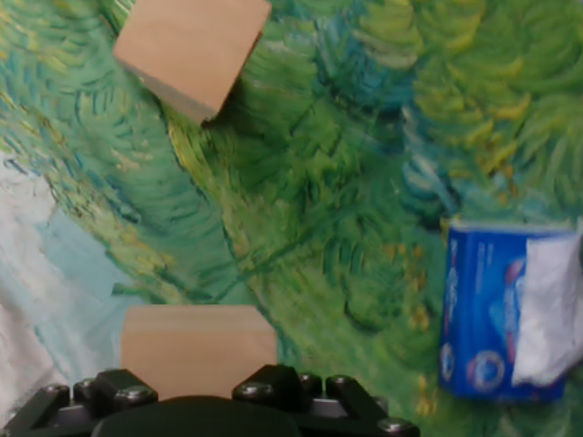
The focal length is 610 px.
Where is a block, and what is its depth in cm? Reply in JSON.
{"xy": [191, 31], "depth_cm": 30.0}
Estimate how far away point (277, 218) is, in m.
0.544
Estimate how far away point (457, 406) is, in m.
0.561
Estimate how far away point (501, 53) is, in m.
0.538
